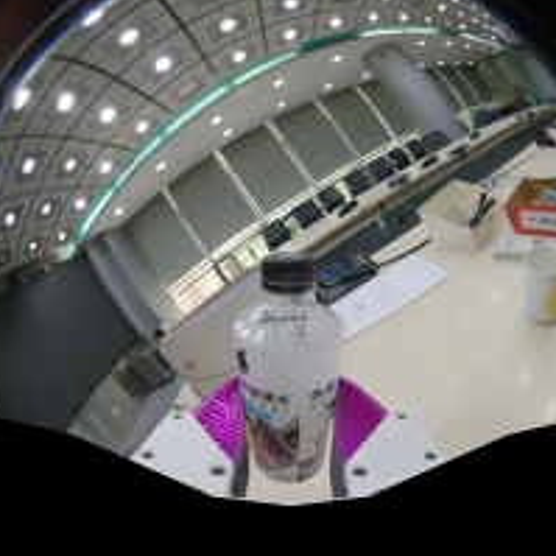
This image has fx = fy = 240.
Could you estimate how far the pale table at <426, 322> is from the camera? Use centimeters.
I'd say 37.8 centimeters.
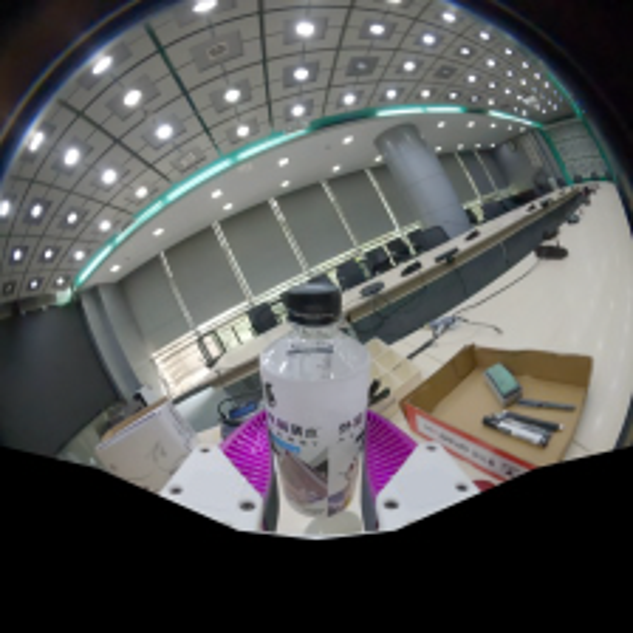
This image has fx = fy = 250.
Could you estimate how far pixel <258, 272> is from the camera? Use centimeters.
I'd say 513.1 centimeters.
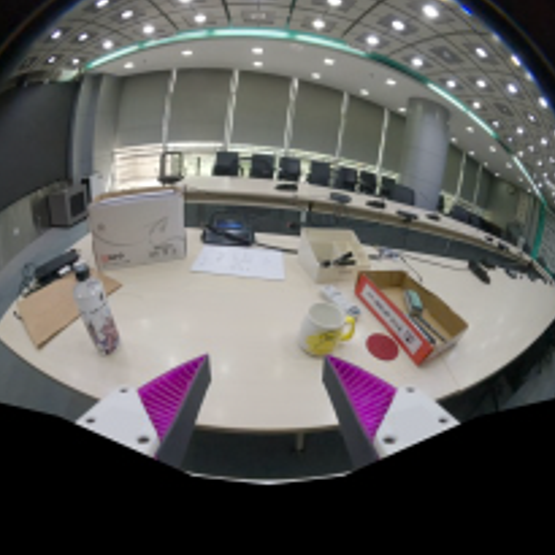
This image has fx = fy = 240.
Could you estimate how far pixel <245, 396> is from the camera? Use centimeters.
I'd say 37.3 centimeters.
